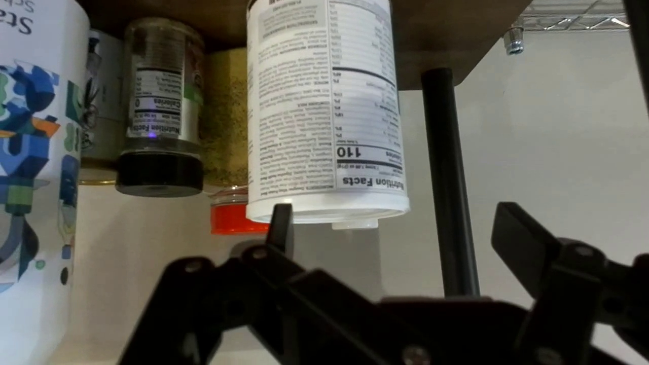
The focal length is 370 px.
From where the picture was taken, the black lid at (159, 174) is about 242 millimetres away.
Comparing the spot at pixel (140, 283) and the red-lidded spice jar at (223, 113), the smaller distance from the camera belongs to the red-lidded spice jar at (223, 113).
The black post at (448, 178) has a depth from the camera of 335 millimetres.
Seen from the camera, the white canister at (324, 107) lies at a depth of 204 millimetres.
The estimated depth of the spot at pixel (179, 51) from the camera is 260 millimetres.
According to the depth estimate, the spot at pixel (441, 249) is 329 millimetres from the camera.
